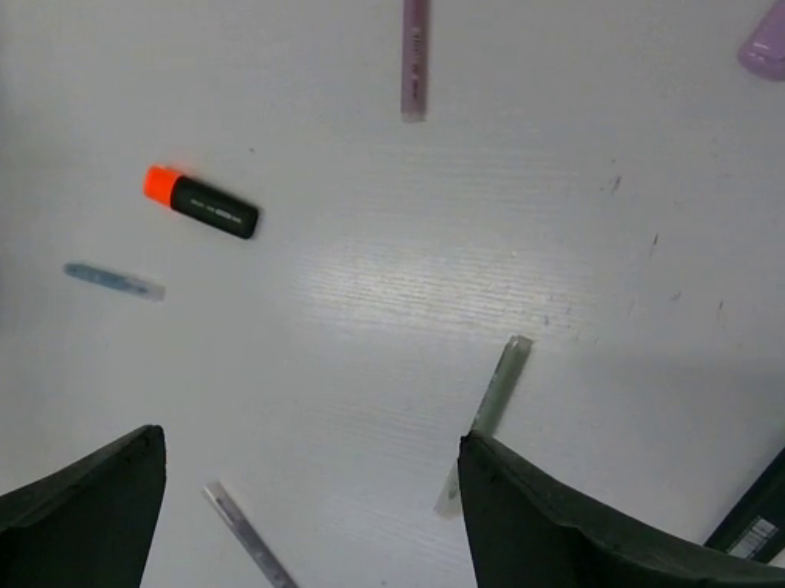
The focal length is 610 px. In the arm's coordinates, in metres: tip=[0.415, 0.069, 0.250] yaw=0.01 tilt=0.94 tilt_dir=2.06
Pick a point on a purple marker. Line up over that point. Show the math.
Purple marker: pixel (778, 33)
Where the gripper would land: (540, 374)
Error right in the image: about 0.103 m
Error up in the image: about 0.160 m
Image right, in the arm's axes = (cos(yaw), sin(yaw)) = (cos(0.01), sin(0.01)) = (1.000, 0.010)
Image up, in the arm's axes = (-sin(yaw), cos(yaw)) = (-0.010, 1.000)
Move = error right * image right + error up * image up = 0.103 * (1.000, 0.010) + 0.160 * (-0.010, 1.000) = (0.101, 0.161) m
Target = tip + move = (0.415, 0.069) + (0.101, 0.161) = (0.516, 0.230) m
Distance to move = sqrt(0.101^2 + 0.161^2) = 0.190 m
Lined up before the move (within 0.02 m)? 0.190 >= 0.02, so no
